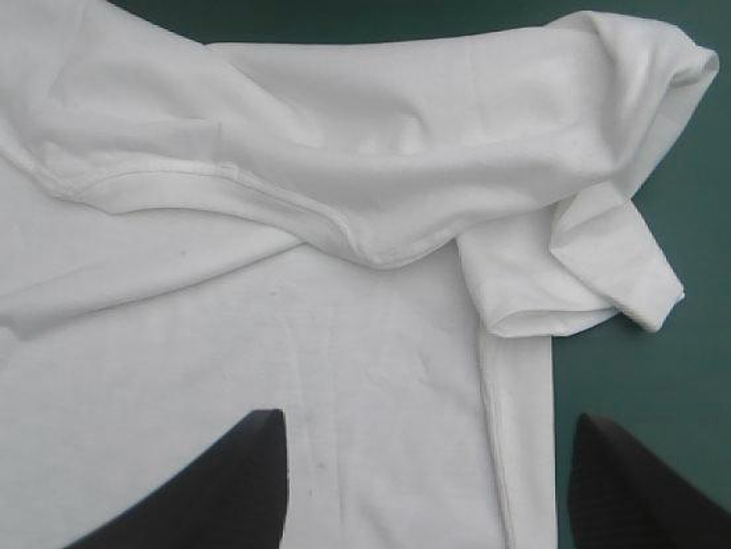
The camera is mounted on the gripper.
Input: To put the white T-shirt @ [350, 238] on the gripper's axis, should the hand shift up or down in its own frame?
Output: Shift down.
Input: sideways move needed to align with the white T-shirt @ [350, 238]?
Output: Something like 3.8 centimeters left.
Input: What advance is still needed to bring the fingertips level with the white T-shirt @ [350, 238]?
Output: Close to 22.0 centimeters.
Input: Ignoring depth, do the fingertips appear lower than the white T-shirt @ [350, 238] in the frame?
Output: Yes.
